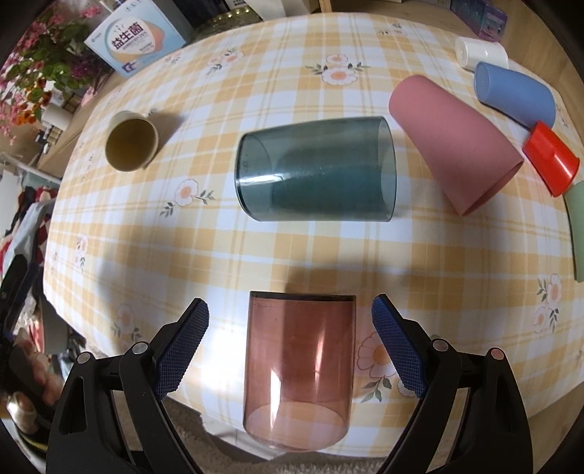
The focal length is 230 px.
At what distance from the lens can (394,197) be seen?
11.6cm

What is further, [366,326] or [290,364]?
[366,326]

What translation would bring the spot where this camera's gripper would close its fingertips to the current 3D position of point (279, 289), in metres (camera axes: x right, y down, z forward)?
(-0.008, -0.001, 0.039)

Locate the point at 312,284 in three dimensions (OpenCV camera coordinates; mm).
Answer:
(18, 31, 163)

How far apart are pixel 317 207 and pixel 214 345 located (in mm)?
141

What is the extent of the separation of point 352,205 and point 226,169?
0.432 ft

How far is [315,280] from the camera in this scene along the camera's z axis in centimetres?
16.3

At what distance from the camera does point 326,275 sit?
0.532 feet

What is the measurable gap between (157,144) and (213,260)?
174 millimetres

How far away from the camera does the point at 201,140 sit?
0.718 feet

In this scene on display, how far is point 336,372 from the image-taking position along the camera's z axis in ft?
0.31

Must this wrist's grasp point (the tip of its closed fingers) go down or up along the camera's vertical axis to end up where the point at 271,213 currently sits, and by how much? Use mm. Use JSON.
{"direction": "up", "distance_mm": 54}

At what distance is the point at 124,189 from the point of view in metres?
0.24

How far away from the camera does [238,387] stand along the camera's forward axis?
160 millimetres

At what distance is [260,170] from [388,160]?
6.9cm

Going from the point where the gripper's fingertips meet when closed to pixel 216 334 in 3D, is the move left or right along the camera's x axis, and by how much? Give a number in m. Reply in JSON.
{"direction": "left", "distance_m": 0.062}

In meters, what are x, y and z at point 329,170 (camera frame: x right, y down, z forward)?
(0.021, -0.037, 0.113)

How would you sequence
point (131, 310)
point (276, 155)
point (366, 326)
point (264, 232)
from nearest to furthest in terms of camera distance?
point (276, 155)
point (366, 326)
point (264, 232)
point (131, 310)

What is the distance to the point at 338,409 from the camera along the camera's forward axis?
0.09 metres

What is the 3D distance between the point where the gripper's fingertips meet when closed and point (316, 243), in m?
0.06

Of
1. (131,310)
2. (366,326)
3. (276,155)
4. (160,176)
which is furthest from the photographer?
(160,176)

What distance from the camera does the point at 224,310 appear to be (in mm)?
175

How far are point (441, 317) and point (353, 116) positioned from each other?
18.9cm

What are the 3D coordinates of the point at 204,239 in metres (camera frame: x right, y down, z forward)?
(-0.075, -0.002, 0.192)

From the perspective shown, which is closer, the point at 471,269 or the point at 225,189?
the point at 471,269

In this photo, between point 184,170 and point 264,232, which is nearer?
point 264,232

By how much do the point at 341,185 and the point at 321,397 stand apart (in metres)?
0.11
